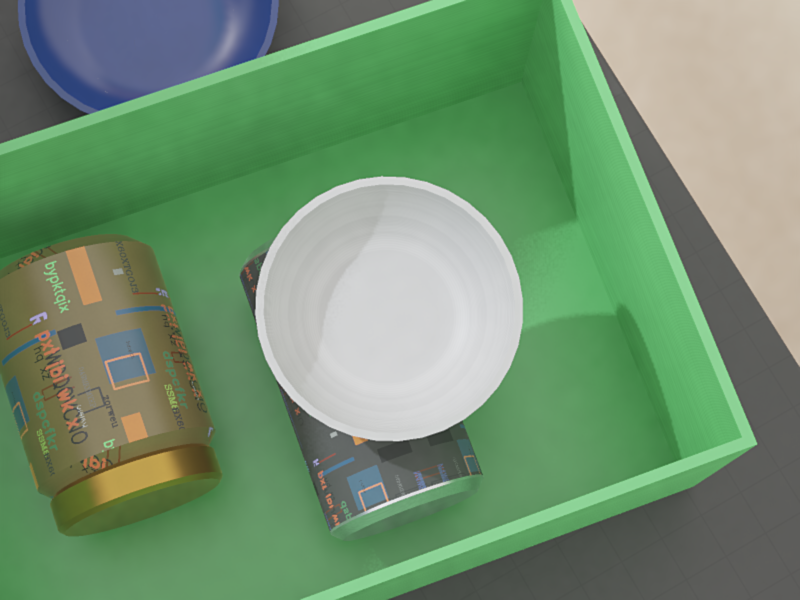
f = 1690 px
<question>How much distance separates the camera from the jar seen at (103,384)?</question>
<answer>25.6 inches.</answer>
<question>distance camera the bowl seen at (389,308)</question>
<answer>26.1 inches.</answer>
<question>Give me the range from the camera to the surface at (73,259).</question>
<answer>26.0 inches.</answer>
